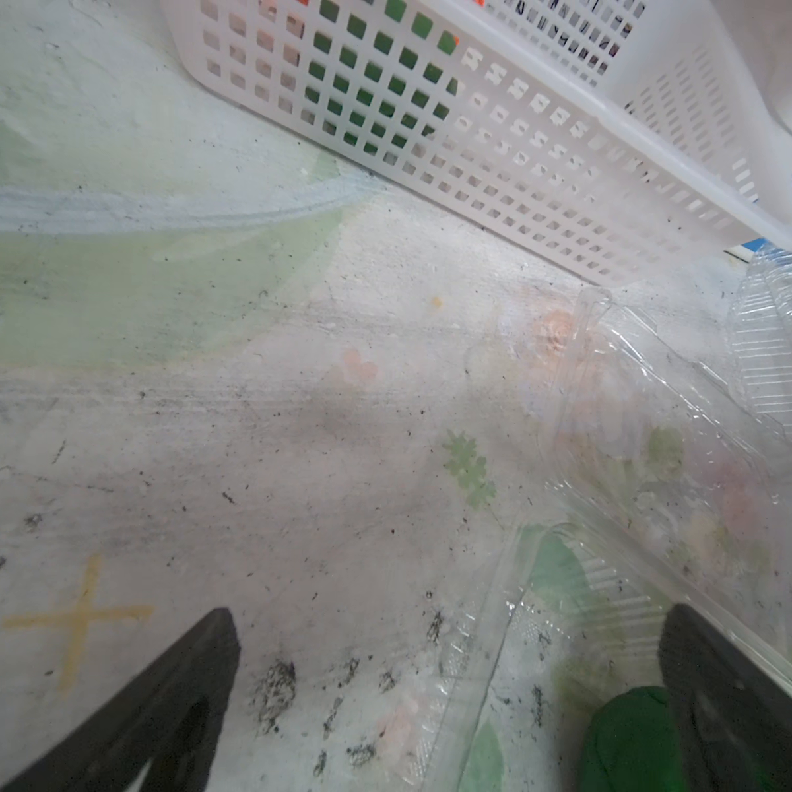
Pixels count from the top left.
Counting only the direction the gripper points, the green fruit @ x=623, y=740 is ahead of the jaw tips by 2.9 cm.
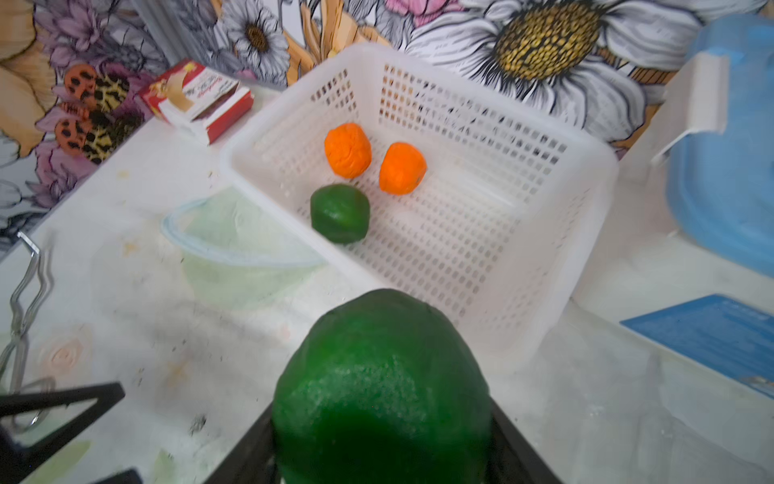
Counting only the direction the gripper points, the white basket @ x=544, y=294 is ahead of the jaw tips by 11.7 cm.
